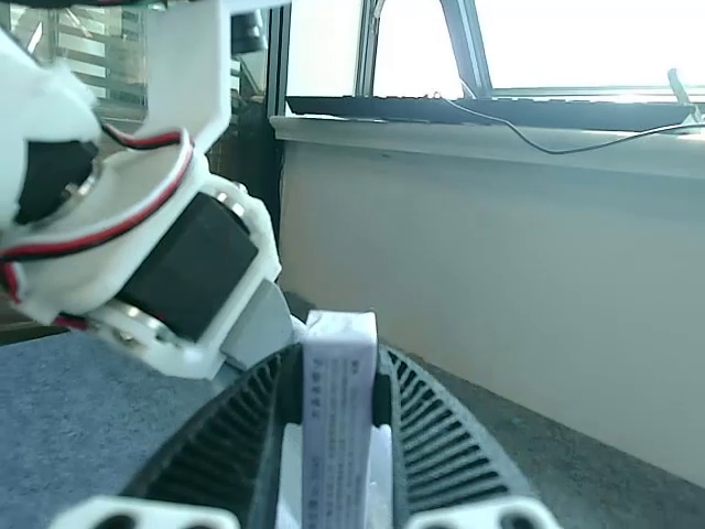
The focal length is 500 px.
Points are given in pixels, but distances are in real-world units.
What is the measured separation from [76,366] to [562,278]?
0.471m

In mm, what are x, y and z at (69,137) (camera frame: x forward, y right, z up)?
(96, -57, 25)

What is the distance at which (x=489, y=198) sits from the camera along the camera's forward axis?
48.6cm

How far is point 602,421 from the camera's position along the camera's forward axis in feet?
1.431

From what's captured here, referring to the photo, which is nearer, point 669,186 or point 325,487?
point 325,487

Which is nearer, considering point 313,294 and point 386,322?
point 386,322

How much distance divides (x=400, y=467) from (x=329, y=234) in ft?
1.906

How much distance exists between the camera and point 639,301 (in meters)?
0.403

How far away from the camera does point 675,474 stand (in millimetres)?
398

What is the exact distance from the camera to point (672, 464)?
0.400 m

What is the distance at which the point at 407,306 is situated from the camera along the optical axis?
1.900 feet

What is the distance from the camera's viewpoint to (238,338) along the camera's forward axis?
124mm

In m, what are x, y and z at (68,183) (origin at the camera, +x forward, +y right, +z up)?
(0.101, -0.060, 0.017)

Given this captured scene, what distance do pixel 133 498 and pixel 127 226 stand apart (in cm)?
5.1

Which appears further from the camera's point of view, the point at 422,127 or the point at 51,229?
the point at 422,127

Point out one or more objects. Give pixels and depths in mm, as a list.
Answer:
- small block [339, 441]: 119 mm

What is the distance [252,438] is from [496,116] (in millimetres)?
404

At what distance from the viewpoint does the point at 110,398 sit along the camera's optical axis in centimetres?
44.1
